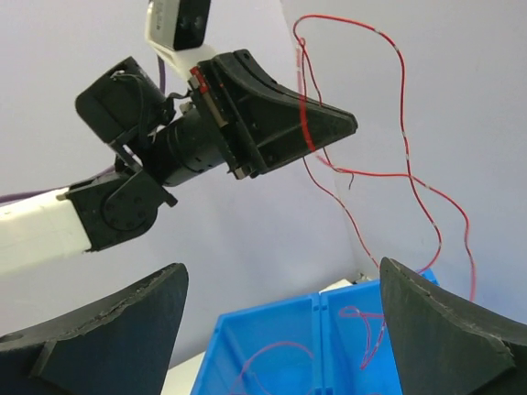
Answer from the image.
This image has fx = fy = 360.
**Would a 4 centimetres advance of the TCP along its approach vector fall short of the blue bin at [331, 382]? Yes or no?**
No.

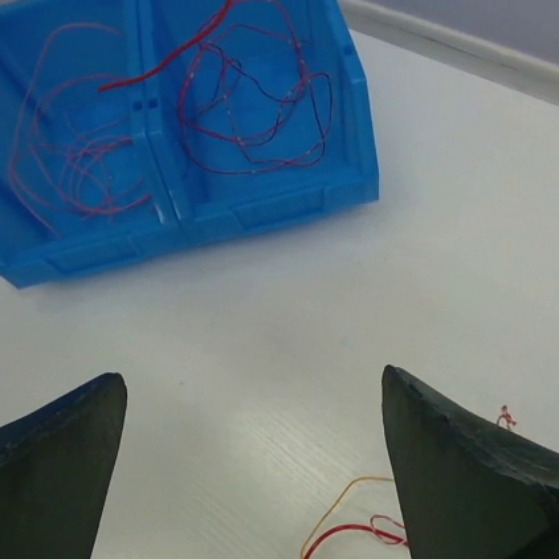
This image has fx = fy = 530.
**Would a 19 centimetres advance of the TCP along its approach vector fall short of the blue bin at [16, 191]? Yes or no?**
Yes.

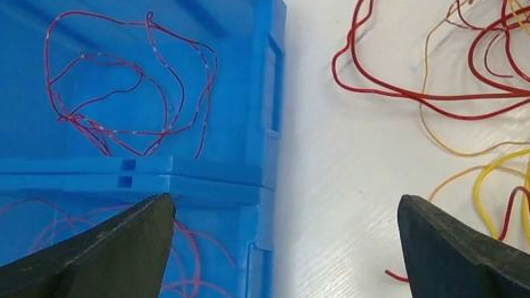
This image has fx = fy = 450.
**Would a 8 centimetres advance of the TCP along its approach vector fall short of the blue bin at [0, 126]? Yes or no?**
Yes.

